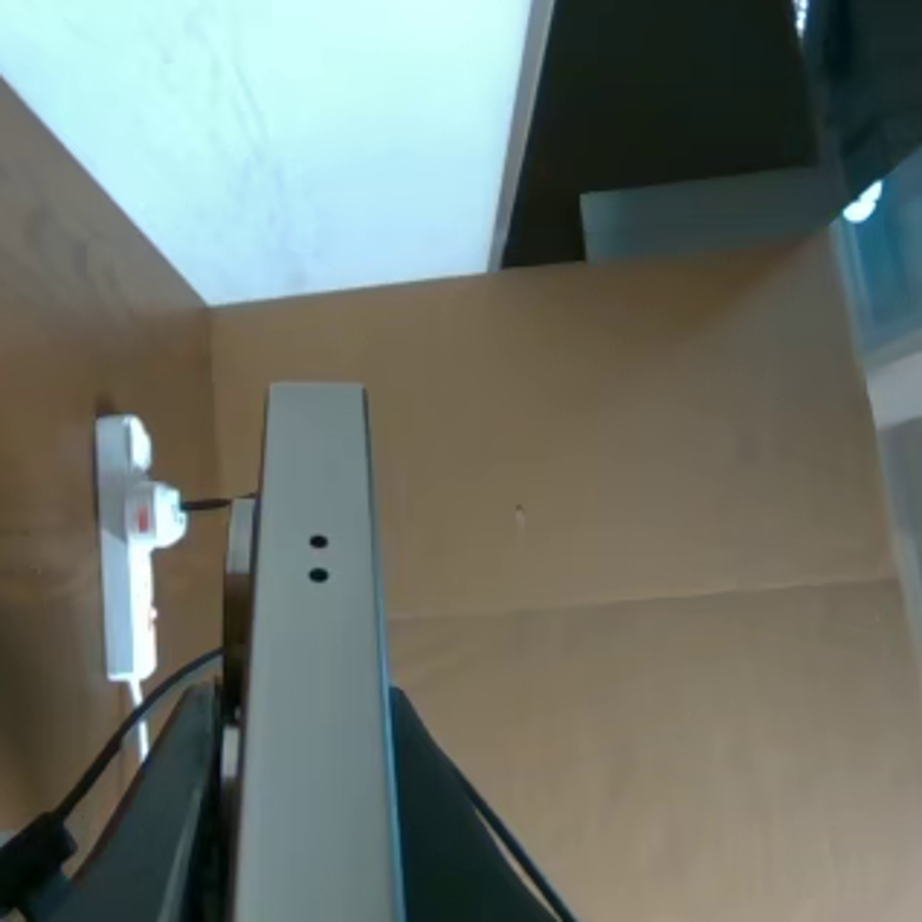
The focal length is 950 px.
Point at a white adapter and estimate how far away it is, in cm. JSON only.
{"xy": [140, 505], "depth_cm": 73.4}
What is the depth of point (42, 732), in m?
0.610
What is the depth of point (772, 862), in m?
1.012
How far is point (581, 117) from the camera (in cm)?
102.6
